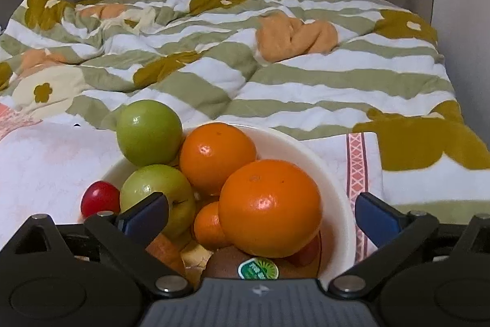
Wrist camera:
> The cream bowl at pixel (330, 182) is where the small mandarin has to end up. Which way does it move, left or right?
Right.
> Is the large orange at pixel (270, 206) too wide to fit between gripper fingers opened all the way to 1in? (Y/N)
Y.
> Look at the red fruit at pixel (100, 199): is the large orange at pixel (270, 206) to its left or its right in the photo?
Right.
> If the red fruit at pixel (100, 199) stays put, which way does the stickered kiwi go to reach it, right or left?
Left.
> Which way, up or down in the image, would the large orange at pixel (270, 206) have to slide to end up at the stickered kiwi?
Down.
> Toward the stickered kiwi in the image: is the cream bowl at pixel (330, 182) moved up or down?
Down.
